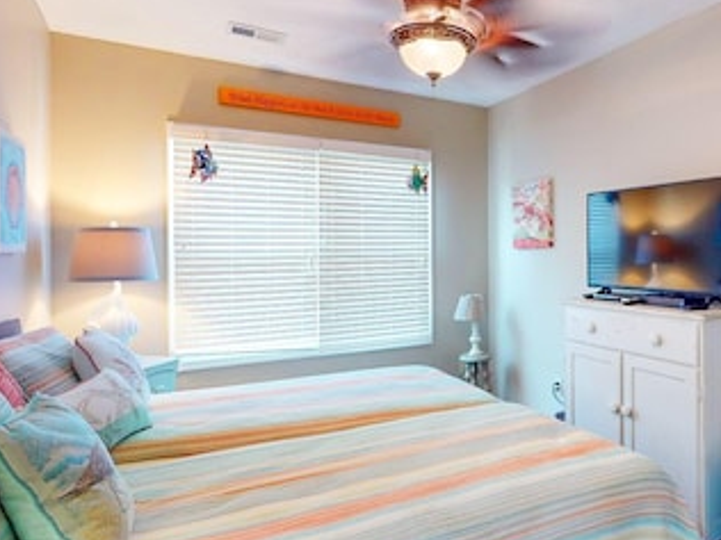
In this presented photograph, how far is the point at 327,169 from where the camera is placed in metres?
4.39

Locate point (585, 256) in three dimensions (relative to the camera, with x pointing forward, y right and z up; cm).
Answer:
(363, 146, 9)

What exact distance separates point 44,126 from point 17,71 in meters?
0.68

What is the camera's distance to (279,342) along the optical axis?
4266 mm

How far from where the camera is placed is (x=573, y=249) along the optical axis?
3.77 metres

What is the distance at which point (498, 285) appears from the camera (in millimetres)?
4672

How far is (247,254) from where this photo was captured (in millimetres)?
4223

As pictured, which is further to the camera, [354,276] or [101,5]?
[354,276]

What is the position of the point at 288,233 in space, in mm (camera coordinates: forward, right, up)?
(4311, -432, 233)

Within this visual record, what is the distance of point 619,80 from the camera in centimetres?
336

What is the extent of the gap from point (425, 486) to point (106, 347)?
1580mm

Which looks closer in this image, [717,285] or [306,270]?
[717,285]

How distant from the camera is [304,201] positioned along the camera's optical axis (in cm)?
434

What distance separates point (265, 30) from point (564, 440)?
9.14 feet

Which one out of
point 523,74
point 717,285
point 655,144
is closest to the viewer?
point 717,285

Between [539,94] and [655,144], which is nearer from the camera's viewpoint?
[655,144]

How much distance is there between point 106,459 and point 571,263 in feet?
9.95

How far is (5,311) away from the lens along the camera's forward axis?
294 cm

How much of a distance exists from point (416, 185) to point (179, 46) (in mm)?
1710

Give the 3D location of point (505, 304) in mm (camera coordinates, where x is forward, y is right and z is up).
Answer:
(4578, 1170, -273)

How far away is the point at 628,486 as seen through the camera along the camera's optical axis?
1.60 m

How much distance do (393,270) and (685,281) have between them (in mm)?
2332

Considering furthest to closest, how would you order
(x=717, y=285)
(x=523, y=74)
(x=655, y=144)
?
1. (x=523, y=74)
2. (x=655, y=144)
3. (x=717, y=285)
